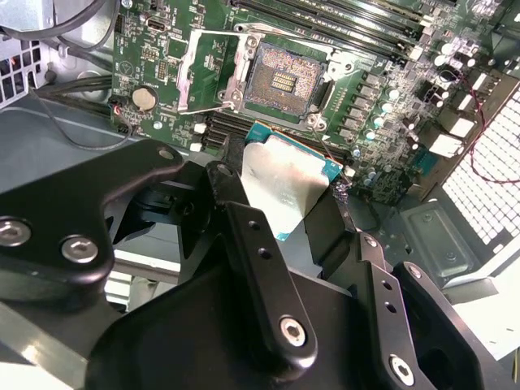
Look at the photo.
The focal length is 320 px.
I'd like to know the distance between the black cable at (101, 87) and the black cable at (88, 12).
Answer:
9.7 cm.
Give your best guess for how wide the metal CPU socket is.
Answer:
5.7 cm.
